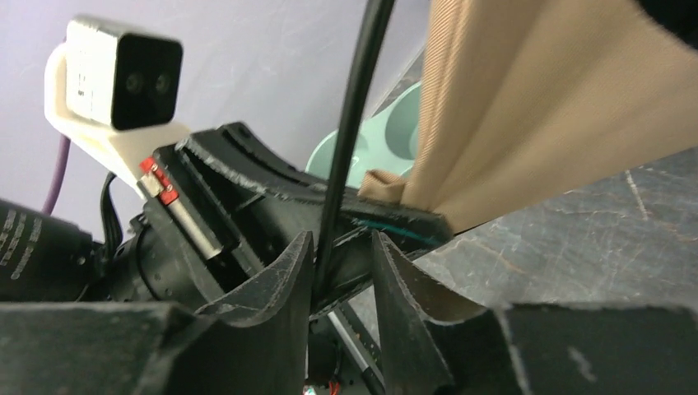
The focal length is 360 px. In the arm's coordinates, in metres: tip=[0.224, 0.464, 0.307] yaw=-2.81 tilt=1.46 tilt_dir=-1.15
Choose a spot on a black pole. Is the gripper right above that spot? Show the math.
Black pole: pixel (354, 123)
Going straight down, the gripper lands at: (524, 336)
Error right in the image ≈ 0.042 m (measured in the arm's xy plane; from this camera angle, the point appears left of the landing spot)
Error up in the image ≈ 0.005 m
Image right, in the arm's axes = (cos(yaw), sin(yaw)) = (cos(-2.81), sin(-2.81)) = (-0.946, -0.326)
Image up, in the arm's axes = (-sin(yaw), cos(yaw)) = (0.326, -0.946)
Move = error right × image right + error up × image up = 0.042 × (-0.946, -0.326) + 0.005 × (0.326, -0.946) = (-0.038, -0.018) m
New position = tip + move = (0.224, 0.464) + (-0.038, -0.018) = (0.186, 0.446) m
Distance to move = √((-0.038)² + (-0.018)²) = 0.042 m
Lined up (within 0.02 m)? 0.042 ≥ 0.02, so no
